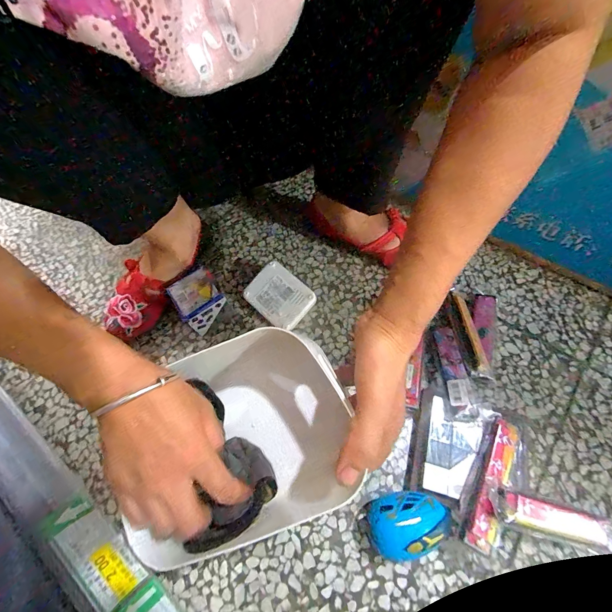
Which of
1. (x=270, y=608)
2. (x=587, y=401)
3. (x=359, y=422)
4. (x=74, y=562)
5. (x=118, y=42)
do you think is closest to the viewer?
(x=118, y=42)

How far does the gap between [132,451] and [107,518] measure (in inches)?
4.62

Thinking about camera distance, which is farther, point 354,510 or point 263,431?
point 354,510

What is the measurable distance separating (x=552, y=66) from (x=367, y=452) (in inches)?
9.95

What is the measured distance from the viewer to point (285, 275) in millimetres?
459

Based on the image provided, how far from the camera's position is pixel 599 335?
0.433 metres

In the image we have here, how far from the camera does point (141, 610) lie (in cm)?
24.2

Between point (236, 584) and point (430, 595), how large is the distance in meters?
0.194

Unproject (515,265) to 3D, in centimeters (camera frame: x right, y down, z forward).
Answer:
(32.5, -6.3, 49.4)

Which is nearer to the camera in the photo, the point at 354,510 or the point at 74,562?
the point at 74,562

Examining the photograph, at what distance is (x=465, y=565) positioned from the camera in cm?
32.4

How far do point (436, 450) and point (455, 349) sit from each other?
0.122 metres

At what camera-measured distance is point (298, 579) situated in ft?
1.071

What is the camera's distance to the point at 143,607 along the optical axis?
0.244 m

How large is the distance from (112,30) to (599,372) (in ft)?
1.893

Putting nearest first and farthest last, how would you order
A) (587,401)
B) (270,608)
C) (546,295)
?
(270,608)
(587,401)
(546,295)

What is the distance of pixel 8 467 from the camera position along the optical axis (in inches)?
11.39

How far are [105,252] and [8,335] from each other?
358 mm

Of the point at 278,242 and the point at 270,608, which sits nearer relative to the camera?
the point at 270,608

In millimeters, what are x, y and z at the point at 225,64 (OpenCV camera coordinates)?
(-50, -151, 199)

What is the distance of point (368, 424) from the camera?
8.31 inches

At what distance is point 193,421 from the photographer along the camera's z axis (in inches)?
9.91

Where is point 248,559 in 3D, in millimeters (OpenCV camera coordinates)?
(-60, 267, 336)
